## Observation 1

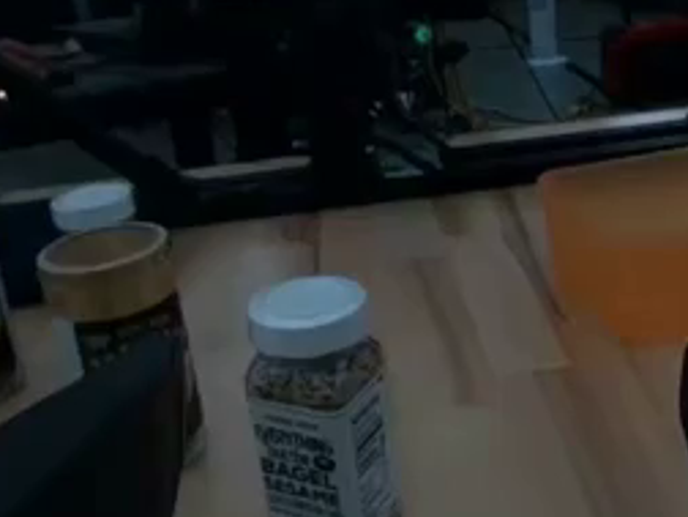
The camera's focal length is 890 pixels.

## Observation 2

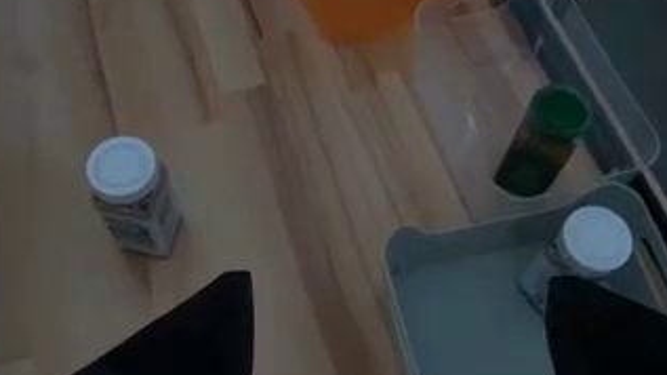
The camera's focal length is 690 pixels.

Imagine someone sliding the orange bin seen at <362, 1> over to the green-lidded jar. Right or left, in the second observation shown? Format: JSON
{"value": "right"}

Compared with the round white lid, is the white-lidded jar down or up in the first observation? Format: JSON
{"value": "down"}

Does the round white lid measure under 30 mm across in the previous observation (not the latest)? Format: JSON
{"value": false}

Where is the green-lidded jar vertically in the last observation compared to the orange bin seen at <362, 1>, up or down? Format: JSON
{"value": "down"}

